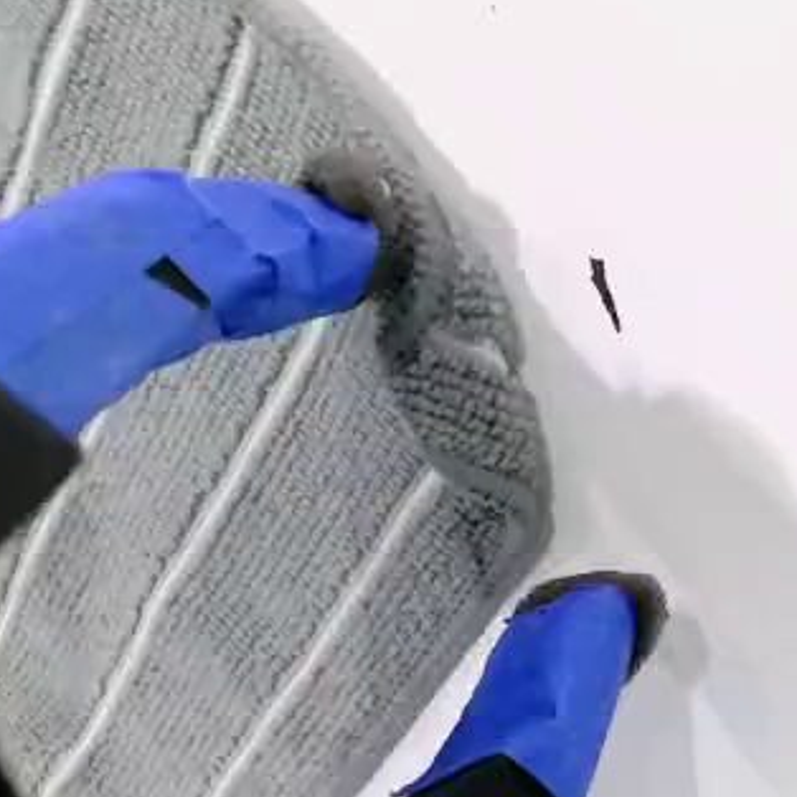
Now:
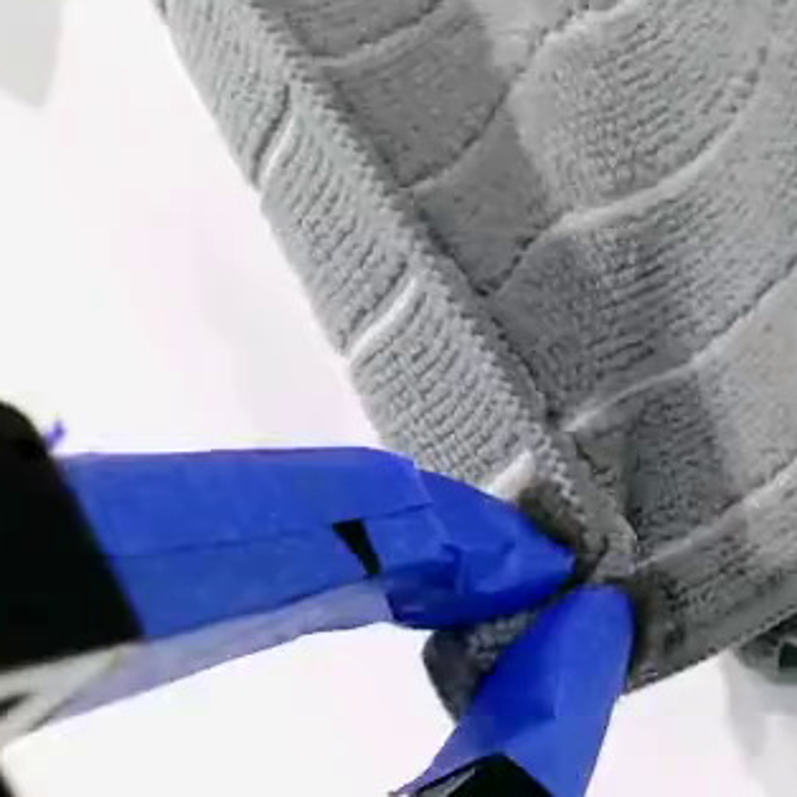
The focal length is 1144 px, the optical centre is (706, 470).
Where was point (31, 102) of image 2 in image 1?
out of view
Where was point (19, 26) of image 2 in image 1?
out of view
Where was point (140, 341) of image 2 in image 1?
out of view
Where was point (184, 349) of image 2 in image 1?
out of view
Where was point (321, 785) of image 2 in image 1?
out of view
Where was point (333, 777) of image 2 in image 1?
out of view
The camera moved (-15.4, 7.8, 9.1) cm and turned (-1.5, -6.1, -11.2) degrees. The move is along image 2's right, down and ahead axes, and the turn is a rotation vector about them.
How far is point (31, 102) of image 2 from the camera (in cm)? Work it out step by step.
In image 1: out of view, so can't triangulate
Depth by eye: about 33.0 cm
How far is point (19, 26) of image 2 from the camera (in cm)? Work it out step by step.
In image 1: out of view, so can't triangulate
Depth by eye: about 32.7 cm
